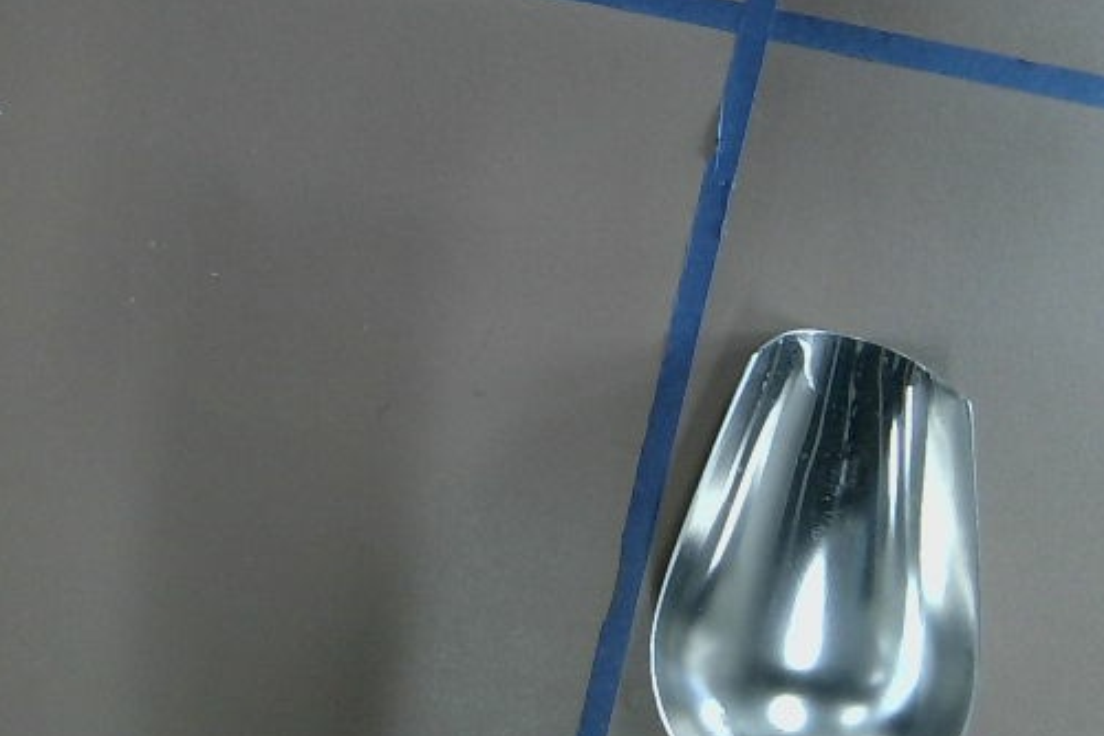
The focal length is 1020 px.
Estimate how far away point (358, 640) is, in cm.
34.9
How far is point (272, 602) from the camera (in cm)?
35.0
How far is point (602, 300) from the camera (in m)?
0.339
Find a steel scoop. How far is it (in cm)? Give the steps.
Position in the image: (825, 587)
Opposite edges: (662, 582), (977, 582)
Size in the image = 977 - 662 = 315 px
Physical size: about 9.7 cm
Distance from the camera = focal length * physical size / size in the image = 1020 * 9.7 / 315 = 31.4 cm
